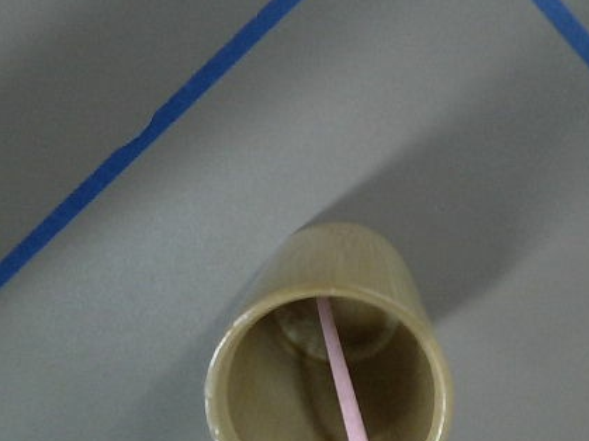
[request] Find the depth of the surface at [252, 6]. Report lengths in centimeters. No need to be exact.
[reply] ~32 cm
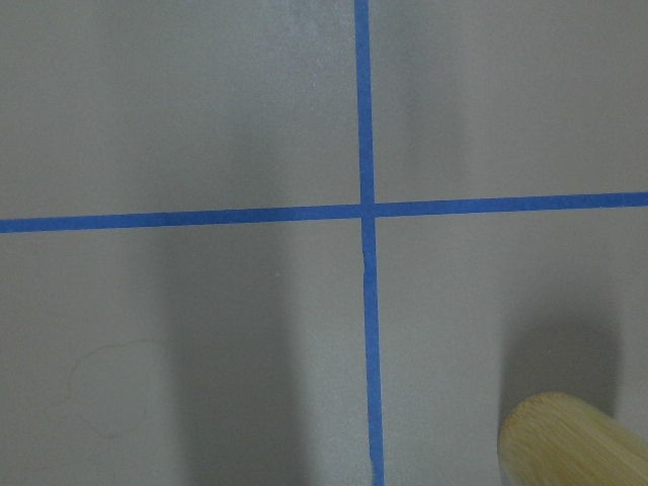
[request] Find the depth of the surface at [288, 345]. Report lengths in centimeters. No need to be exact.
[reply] ~34 cm
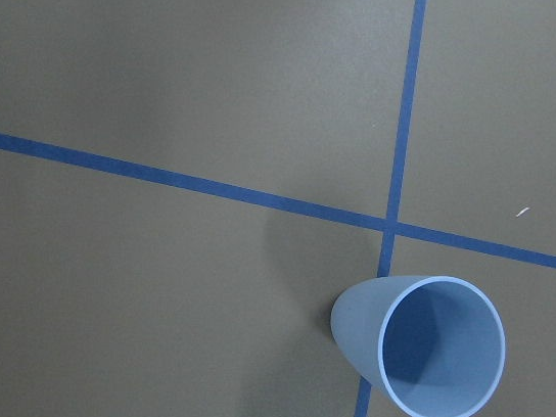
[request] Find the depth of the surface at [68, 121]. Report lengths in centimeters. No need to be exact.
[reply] ~32 cm
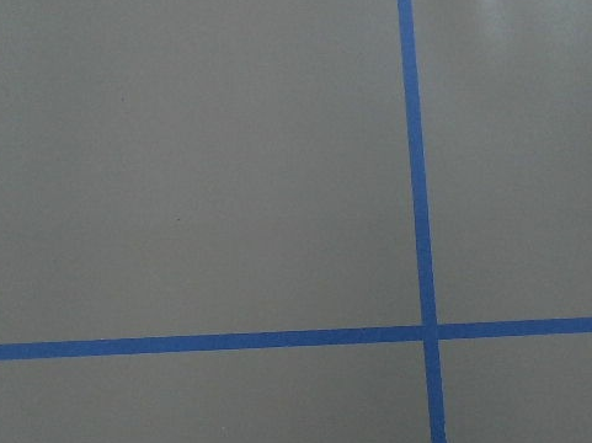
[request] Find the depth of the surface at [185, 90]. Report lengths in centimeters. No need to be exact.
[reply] ~40 cm
